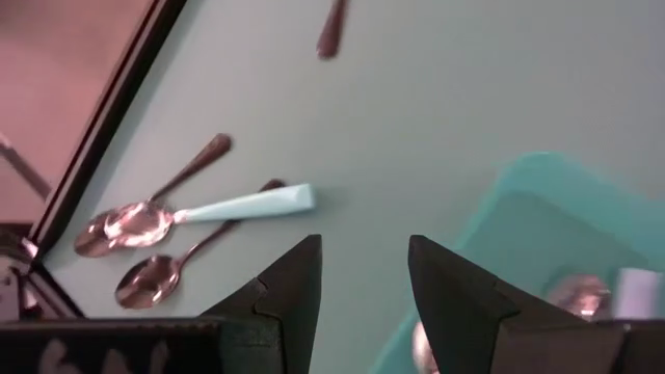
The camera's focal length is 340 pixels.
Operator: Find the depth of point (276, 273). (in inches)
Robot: 3.0 in
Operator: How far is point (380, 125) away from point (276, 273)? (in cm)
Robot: 18.6 cm
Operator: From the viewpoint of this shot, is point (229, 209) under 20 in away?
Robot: Yes
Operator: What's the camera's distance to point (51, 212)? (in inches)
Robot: 12.5 in
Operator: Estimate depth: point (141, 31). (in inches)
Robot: 11.9 in
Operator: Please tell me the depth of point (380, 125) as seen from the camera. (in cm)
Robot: 24.4 cm
